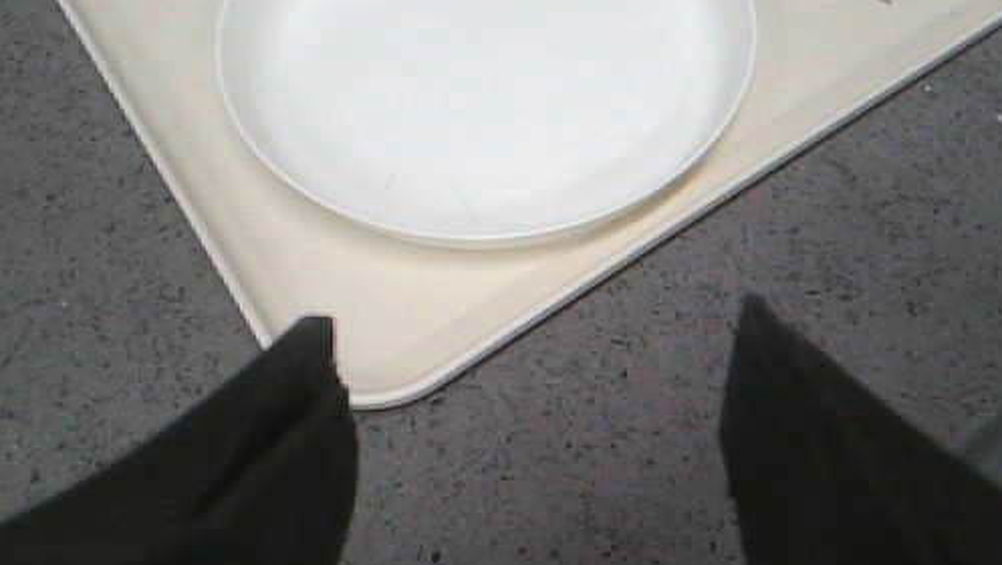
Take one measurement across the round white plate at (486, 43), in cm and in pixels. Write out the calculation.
Actual size ≈ 18.1 cm
Edge pixels: (218, 46), (755, 46)
Apparent size = 755 - 218 = 537 px
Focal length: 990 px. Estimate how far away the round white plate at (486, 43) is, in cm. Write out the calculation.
Distance = focal length * actual size / apparent size = 990 * 18.1 / 537 = 33.4 cm
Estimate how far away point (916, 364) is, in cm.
28.5
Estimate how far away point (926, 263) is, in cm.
30.4
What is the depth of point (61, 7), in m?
0.375
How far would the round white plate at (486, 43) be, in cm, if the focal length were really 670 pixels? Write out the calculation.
Distance = focal length * actual size / apparent size = 670 * 18.1 / 537 = 22.6 cm
